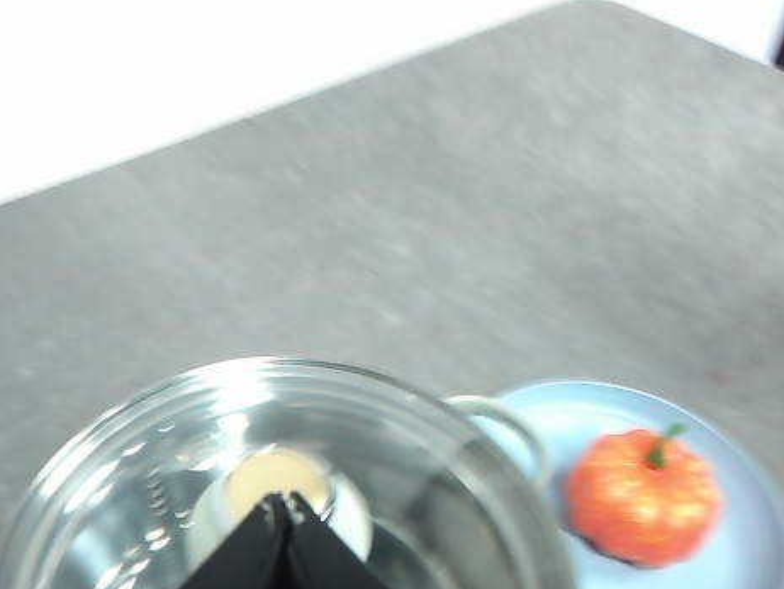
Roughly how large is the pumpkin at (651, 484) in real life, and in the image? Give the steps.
Real span ≈ 8.1 cm
Edges: (607, 554), (680, 440)
Span in the image = sqrt((680 - 607)^2 + (554 - 440)^2) = 135 px
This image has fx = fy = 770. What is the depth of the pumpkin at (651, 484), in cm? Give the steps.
Distance = focal length * real span / span in the image = 770 * 8.1 / 135 = 46.2 cm
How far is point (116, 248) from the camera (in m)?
0.689
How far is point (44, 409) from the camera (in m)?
0.566
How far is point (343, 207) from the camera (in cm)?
72.0
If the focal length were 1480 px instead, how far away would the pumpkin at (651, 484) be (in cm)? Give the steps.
Distance = focal length * real span / span in the image = 1480 * 8.1 / 135 = 88.8 cm
